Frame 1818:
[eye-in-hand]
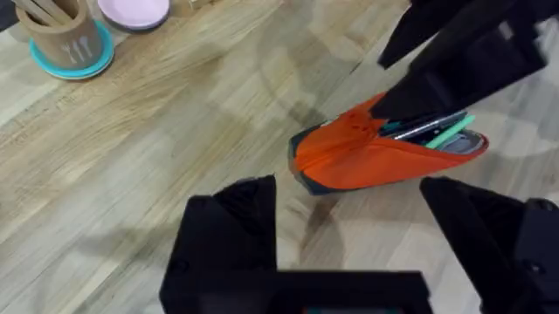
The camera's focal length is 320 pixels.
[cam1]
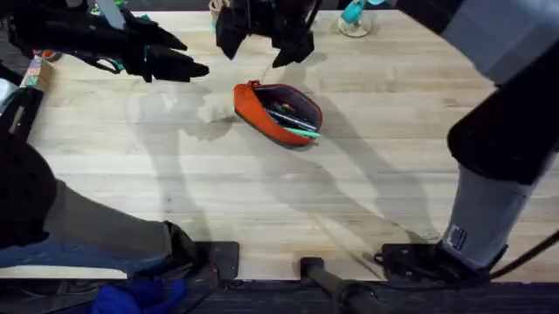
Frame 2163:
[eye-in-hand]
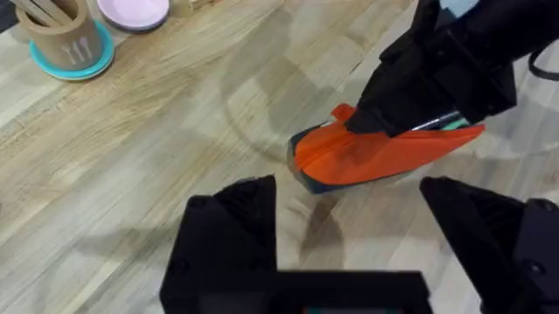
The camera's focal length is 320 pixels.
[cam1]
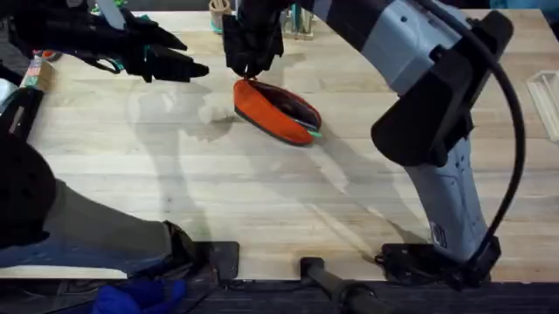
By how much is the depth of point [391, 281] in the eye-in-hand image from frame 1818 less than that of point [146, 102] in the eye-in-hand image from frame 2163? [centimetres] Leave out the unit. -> 28
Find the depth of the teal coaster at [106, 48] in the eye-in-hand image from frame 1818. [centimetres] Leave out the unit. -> 35
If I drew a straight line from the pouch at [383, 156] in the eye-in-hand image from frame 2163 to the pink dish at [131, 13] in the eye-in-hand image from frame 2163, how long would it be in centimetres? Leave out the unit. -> 33
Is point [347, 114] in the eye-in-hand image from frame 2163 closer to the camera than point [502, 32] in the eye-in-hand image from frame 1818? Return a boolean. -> False
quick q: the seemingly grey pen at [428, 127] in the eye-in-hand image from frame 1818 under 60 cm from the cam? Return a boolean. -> True
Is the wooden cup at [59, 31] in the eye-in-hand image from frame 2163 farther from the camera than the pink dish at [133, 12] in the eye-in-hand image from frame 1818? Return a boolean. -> False
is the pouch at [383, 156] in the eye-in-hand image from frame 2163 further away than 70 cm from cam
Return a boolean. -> False
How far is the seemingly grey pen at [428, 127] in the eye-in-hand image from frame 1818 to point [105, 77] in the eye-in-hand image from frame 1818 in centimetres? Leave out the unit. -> 38
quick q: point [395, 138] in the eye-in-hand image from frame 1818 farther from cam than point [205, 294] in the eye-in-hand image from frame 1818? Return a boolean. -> True
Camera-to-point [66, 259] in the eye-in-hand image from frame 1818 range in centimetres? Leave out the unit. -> 30
